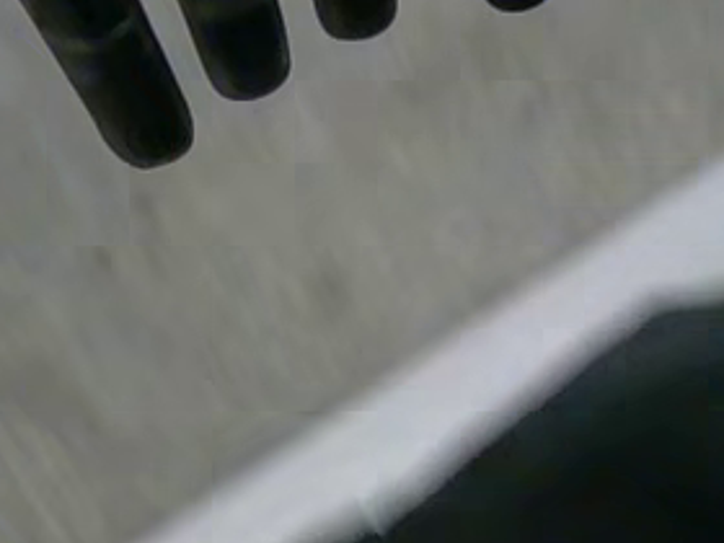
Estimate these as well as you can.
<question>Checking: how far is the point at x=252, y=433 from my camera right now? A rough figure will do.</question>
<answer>Maybe 63 centimetres.</answer>
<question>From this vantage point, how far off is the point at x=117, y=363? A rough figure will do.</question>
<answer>Approximately 60 centimetres.</answer>
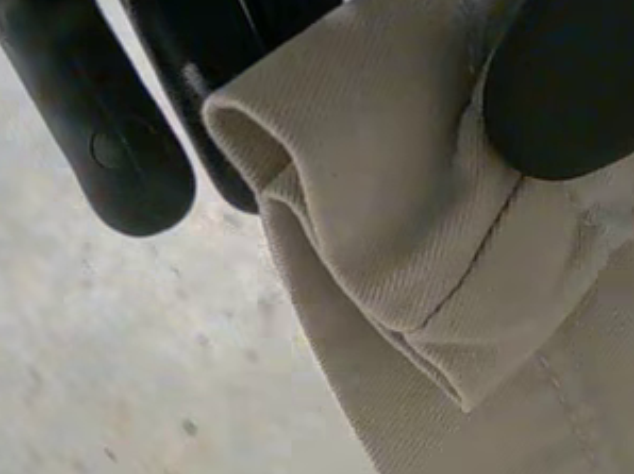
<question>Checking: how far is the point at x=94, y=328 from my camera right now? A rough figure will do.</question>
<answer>Maybe 67 centimetres.</answer>
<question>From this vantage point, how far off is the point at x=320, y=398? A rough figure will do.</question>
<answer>Approximately 58 centimetres.</answer>
